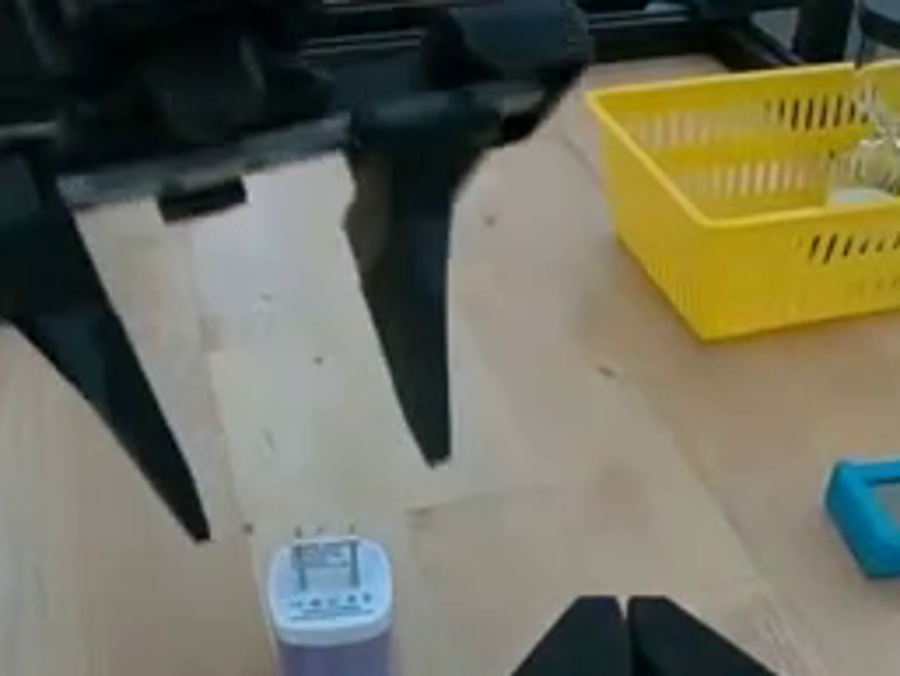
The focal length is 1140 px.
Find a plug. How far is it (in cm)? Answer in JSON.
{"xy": [330, 625], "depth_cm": 26.8}
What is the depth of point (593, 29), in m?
0.605
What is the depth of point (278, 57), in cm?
24.5
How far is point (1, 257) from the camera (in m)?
0.221
